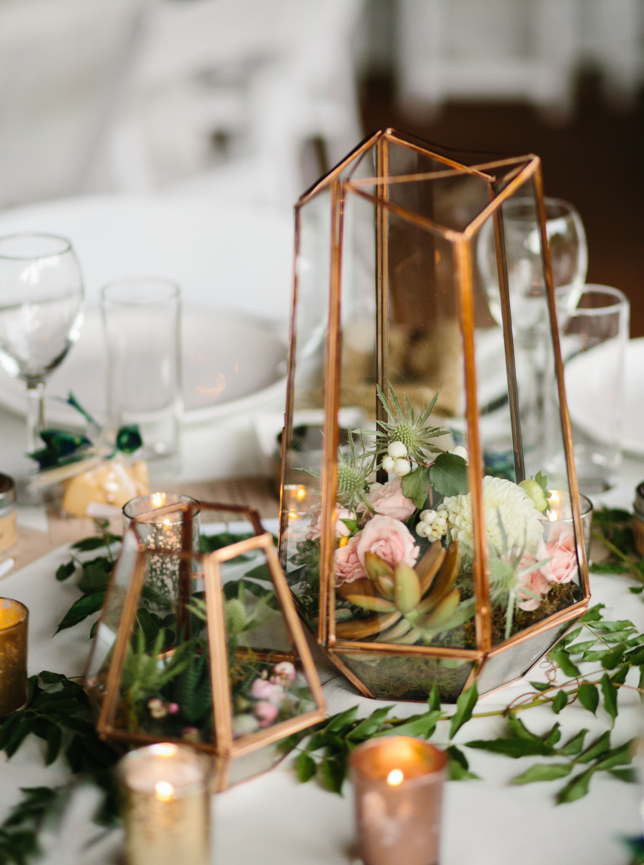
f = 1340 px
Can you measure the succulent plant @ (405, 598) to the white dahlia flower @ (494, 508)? 0.084 metres
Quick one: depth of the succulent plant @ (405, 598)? 0.831 metres
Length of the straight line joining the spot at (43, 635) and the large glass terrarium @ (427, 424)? 0.322 metres
